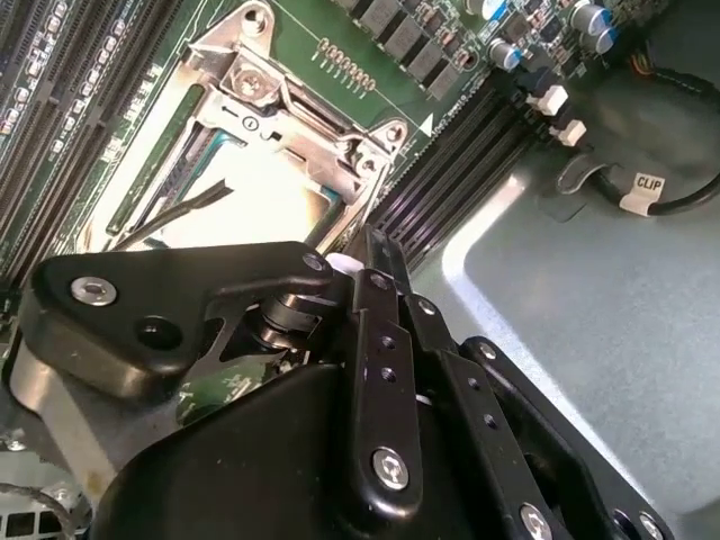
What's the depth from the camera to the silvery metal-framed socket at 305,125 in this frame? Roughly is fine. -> About 5 in.
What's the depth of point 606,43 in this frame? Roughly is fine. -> About 6 in.
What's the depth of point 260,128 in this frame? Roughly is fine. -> About 5 in.
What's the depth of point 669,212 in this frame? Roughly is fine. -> About 6 in.
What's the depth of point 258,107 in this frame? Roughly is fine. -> About 5 in.
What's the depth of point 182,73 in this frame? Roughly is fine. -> About 4 in.
